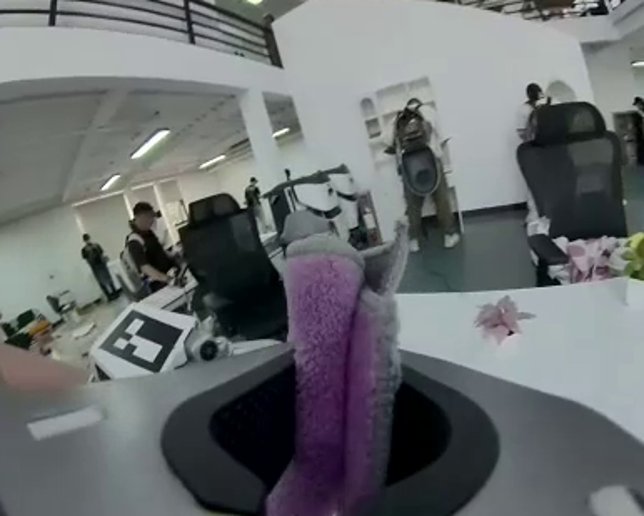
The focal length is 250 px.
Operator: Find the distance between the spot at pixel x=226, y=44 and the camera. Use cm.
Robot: 254.4 centimeters
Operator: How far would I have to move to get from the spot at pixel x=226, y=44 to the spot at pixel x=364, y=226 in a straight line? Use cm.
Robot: 307.6 centimeters
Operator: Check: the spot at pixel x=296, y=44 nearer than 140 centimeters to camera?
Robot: No
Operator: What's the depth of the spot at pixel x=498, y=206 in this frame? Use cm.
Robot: 273.1 centimeters
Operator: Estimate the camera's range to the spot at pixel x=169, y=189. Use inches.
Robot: 194.5 inches
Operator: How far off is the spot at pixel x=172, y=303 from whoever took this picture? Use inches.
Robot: 75.3 inches
